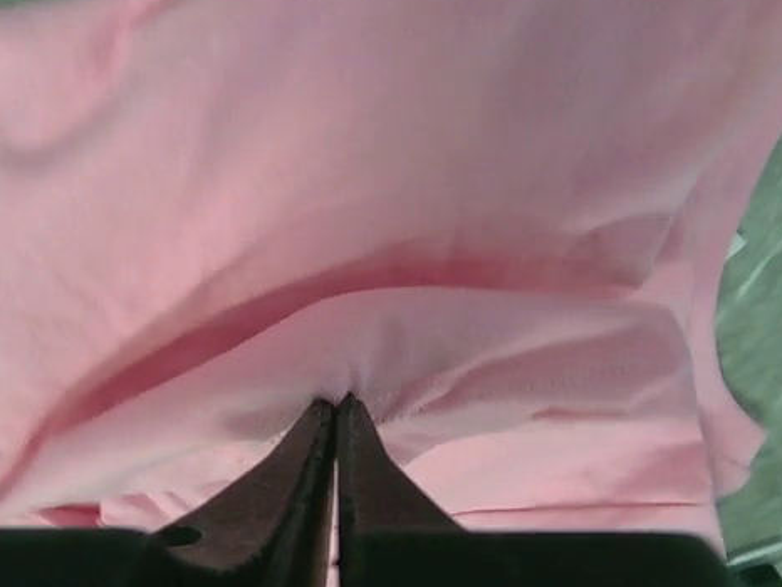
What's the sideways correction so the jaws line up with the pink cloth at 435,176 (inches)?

right by 0.9 inches

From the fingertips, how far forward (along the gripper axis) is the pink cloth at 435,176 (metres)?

0.048 metres

